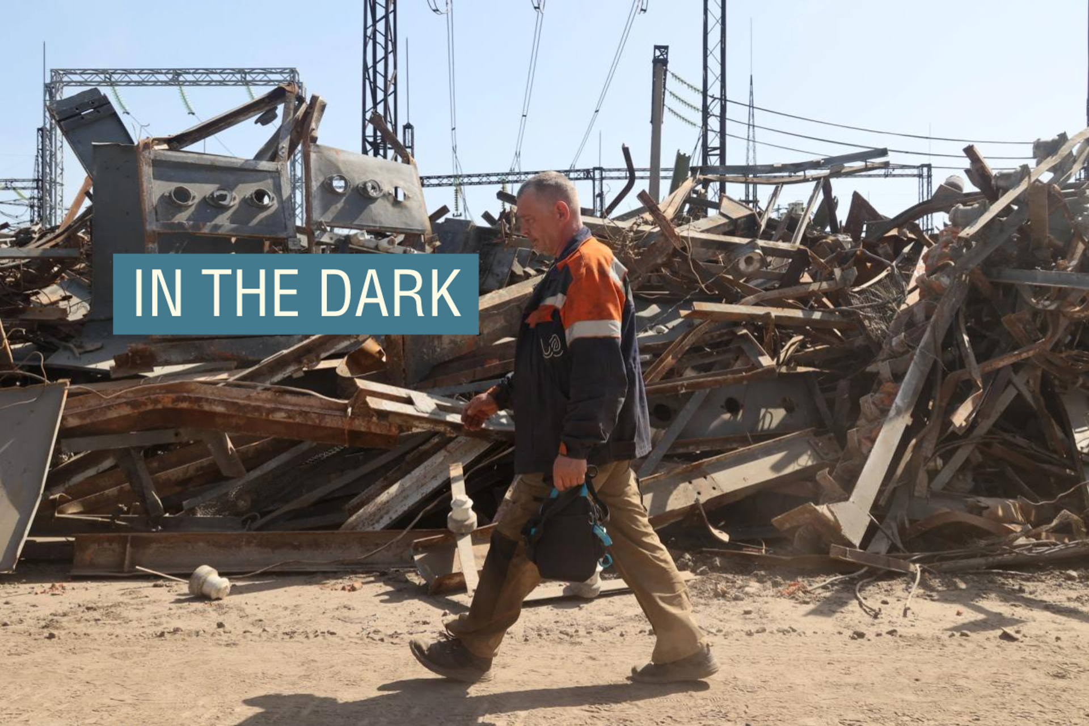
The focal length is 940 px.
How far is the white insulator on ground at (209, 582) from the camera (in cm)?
492.6
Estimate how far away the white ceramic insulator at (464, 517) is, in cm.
502.7
